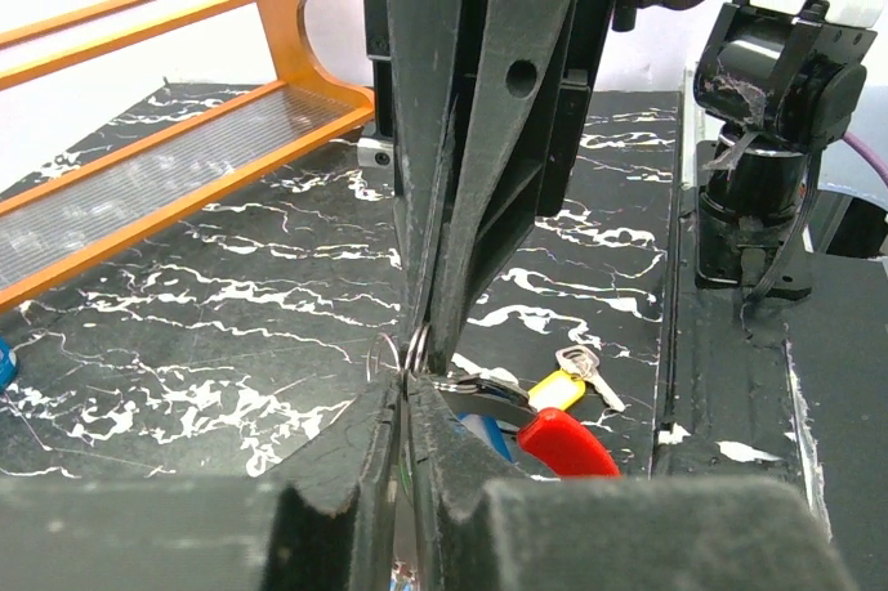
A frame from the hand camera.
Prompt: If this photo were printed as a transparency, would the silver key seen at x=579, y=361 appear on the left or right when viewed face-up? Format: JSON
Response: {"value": "right"}

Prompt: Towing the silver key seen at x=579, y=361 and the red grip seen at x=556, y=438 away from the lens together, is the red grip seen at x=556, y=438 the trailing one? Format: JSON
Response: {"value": "yes"}

